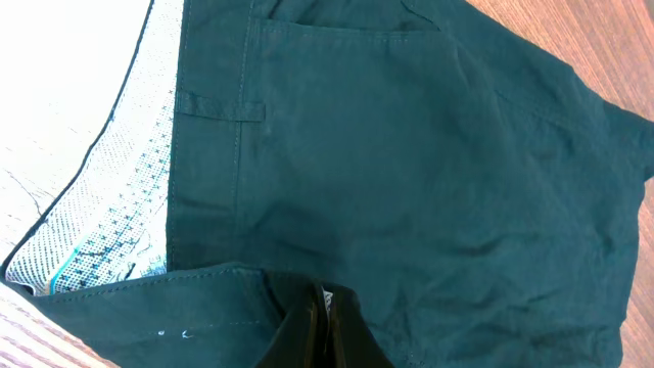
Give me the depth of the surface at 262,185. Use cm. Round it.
21 centimeters
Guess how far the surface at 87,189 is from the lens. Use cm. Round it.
18 centimeters
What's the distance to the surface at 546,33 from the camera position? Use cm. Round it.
30 centimeters
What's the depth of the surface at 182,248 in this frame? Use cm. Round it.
20 centimeters
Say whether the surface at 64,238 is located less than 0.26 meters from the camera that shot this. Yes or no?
yes
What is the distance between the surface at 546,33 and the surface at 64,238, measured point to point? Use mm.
403 millimeters
